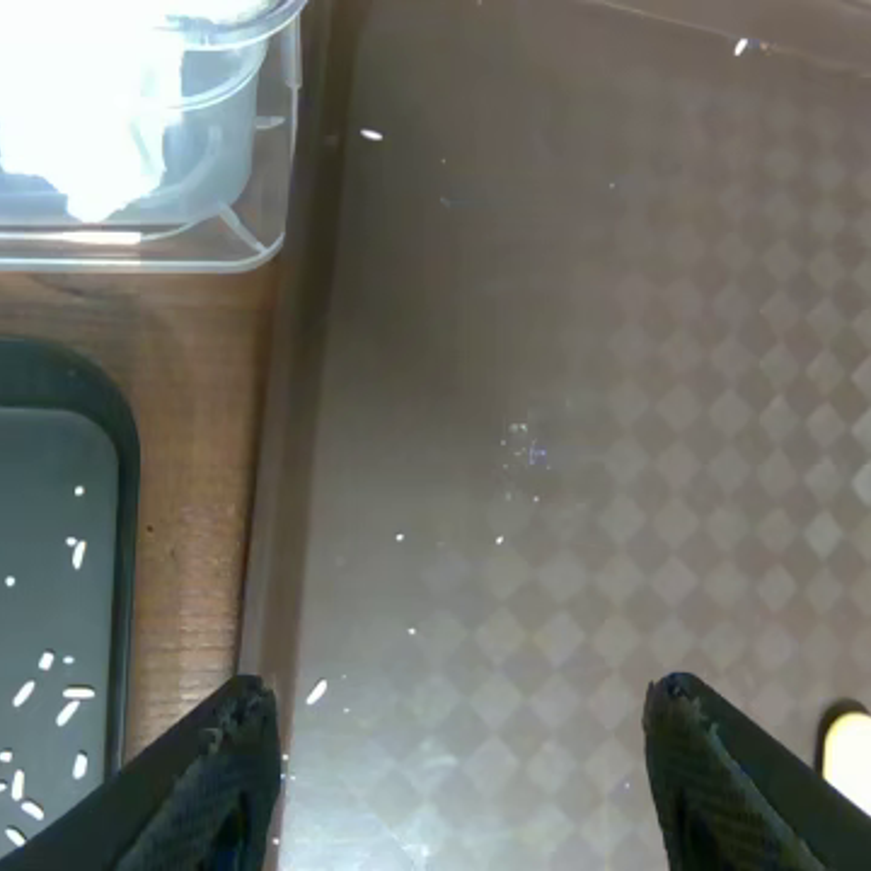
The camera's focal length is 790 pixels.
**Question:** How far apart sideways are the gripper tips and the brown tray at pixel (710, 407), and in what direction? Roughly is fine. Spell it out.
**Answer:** Right by eight centimetres.

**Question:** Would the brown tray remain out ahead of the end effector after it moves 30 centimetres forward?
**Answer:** Nope.

